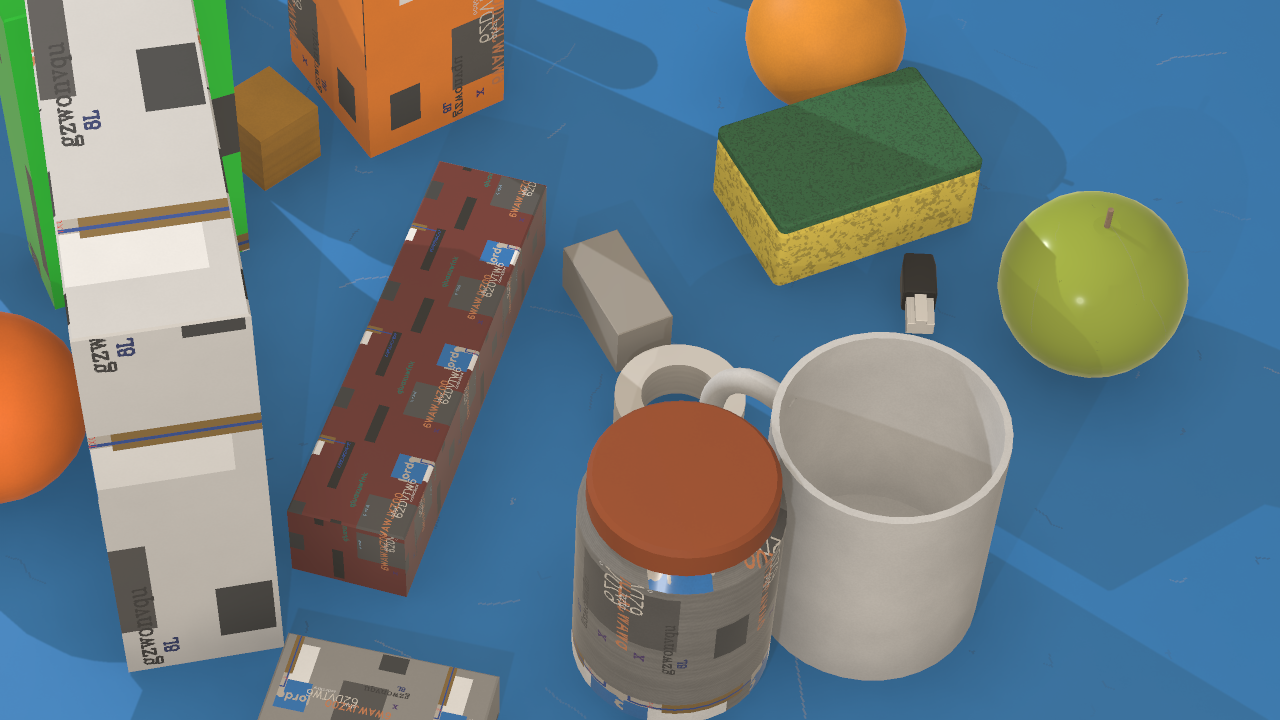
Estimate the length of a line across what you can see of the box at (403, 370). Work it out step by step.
Real span ≈ 5.7 cm
Opposite edges: (356, 352), (482, 401)
Span in pixels = sqrt((482 - 356)^2 + (401 - 352)^2) = 135 px
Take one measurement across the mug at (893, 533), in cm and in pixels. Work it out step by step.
Real span ≈ 13.5 cm
Opposite edges: (833, 340), (934, 663)
Span in pixels = sqrt((934 - 833)^2 + (663 - 340)^2) = 338 px
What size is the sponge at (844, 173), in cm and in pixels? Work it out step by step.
Real span ≈ 10.7 cm
Opposite edges: (728, 213), (964, 134)
Span in pixels = sqrt((964 - 728)^2 + (213 - 134)^2) = 249 px
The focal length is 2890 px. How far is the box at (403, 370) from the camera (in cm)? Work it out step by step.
Distance from the camera = focal length * real span / span in pixels = 2890 * 5.7 / 135 = 122.0 cm
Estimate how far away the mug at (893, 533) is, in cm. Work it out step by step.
Distance from the camera = focal length * real span / span in pixels = 2890 * 13.5 / 338 = 115.4 cm
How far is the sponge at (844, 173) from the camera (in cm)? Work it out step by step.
Distance from the camera = focal length * real span / span in pixels = 2890 * 10.7 / 249 = 124.2 cm
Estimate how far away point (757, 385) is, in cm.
109.7
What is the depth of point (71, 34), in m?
1.044
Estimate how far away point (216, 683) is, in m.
1.110
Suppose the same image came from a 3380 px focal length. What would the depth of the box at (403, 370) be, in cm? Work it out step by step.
Distance from the camera = focal length * real span / span in pixels = 3380 * 5.7 / 135 = 142.7 cm
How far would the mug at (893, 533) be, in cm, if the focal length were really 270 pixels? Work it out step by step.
Distance from the camera = focal length * real span / span in pixels = 270 * 13.5 / 338 = 10.8 cm
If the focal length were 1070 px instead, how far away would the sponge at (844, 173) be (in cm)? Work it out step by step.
Distance from the camera = focal length * real span / span in pixels = 1070 * 10.7 / 249 = 46.0 cm
